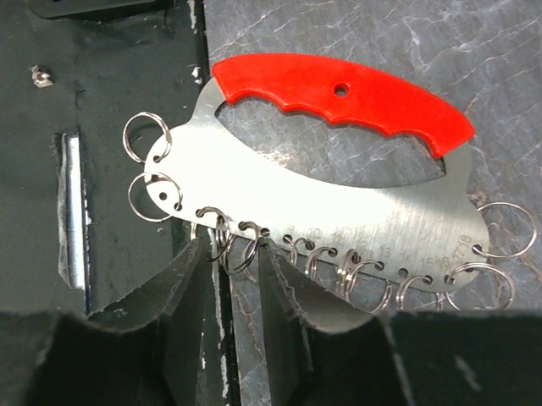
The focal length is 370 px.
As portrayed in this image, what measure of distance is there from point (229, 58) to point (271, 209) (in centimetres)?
7.2

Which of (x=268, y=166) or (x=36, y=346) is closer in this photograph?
(x=36, y=346)

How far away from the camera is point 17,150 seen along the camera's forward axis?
163 mm

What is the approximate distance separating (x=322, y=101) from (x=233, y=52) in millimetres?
49

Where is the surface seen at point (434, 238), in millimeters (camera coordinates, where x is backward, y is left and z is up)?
(-164, -70, -15)

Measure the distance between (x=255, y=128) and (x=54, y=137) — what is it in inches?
3.71

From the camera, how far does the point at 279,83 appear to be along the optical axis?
16.6 cm

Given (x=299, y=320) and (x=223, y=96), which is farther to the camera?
(x=223, y=96)

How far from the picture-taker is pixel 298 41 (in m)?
0.174

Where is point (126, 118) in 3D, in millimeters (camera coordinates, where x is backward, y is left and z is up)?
(-167, 68, 40)

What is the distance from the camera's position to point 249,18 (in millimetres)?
176

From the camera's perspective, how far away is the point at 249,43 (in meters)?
0.174

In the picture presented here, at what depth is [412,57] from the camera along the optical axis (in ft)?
0.569

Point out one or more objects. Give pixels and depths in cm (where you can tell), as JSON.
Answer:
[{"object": "red tag", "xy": [334, 97], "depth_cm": 16.6}, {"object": "keyring", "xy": [352, 211]}]

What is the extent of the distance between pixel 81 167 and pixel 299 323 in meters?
0.140

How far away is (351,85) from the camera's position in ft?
0.546

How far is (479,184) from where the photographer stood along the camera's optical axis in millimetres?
167

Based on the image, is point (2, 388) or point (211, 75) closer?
point (2, 388)
